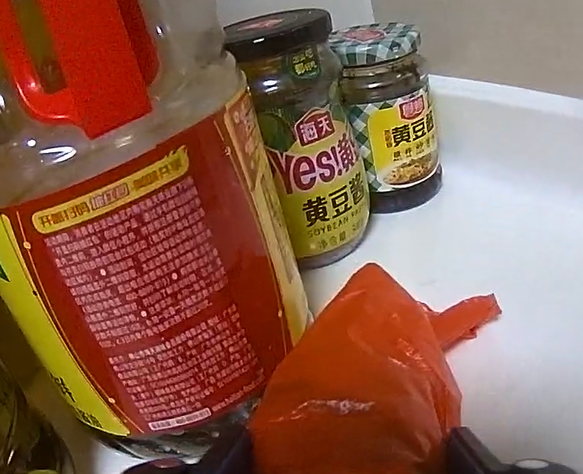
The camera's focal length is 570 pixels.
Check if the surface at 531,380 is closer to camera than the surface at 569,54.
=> yes
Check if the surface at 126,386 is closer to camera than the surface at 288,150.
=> yes
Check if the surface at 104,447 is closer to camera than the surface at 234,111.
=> no
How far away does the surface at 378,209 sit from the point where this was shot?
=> 33.1 centimeters
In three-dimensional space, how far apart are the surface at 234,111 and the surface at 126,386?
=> 9.5 centimeters
